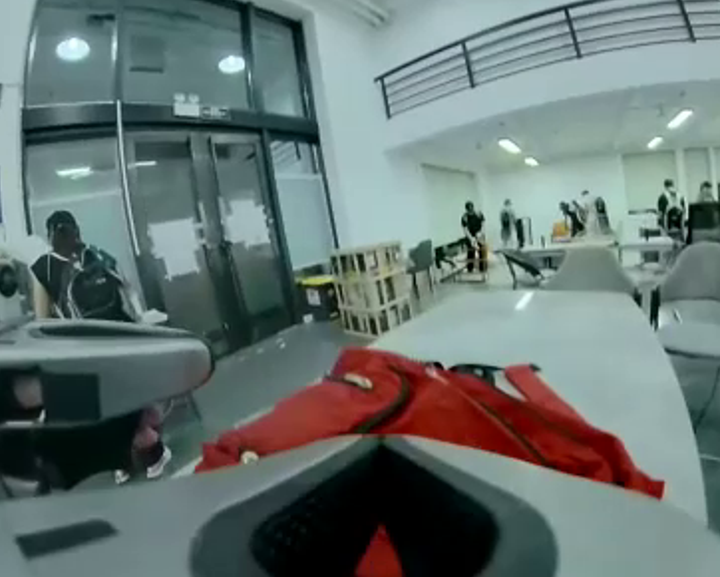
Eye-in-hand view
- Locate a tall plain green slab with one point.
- The camera can't see the tall plain green slab from here.
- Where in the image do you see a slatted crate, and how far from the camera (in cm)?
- 370,281, 278 cm
